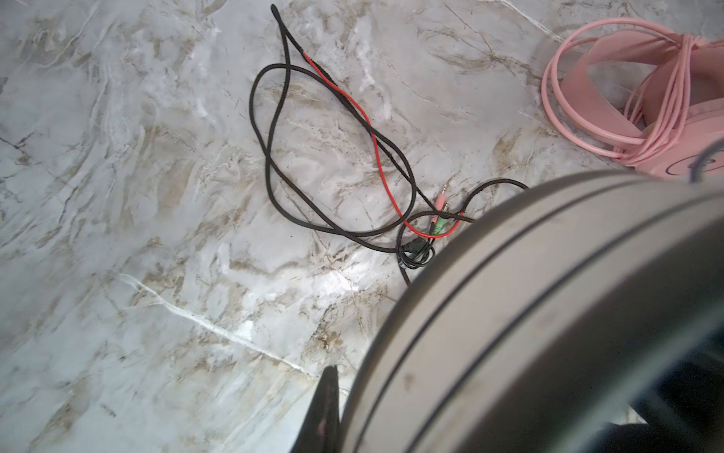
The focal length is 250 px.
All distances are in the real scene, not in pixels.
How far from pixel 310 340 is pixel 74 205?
27.5 cm

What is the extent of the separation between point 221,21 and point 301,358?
1.269 feet

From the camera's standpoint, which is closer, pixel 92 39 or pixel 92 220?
pixel 92 220

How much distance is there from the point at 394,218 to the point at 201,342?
232 millimetres

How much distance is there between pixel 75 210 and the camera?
0.851 feet

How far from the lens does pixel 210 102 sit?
29.4 cm

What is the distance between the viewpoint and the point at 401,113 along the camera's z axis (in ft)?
1.040

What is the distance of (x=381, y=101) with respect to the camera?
0.317 m

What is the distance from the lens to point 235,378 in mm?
247

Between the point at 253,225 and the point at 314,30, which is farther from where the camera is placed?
the point at 314,30

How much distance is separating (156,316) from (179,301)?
24 millimetres

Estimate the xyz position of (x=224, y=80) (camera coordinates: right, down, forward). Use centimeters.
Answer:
(-15.8, -17.5, 30.1)

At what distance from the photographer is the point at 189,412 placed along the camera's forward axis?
0.781 feet

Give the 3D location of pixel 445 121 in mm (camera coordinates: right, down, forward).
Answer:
(112, -139, 321)

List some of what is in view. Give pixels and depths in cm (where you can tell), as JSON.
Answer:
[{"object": "pink cable", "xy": [549, 93]}, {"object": "tabletop", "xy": [117, 235], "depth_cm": 25.9}, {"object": "black cable", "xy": [269, 176]}]

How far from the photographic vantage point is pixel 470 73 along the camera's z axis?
1.110 feet

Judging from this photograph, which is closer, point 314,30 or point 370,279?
point 370,279

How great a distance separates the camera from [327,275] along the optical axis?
0.273 metres
